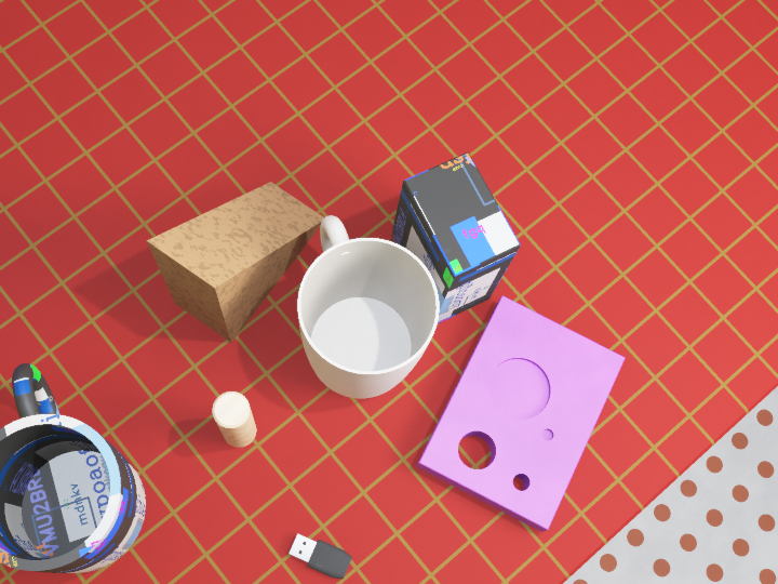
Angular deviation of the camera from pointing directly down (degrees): 17 deg
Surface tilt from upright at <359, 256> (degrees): 2 deg
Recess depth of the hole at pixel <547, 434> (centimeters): 0.3cm
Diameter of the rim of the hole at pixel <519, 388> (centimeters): 3.6cm
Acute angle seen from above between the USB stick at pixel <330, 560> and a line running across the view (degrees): 23 deg
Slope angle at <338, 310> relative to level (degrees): 1 deg
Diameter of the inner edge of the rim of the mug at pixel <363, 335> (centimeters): 6.9cm
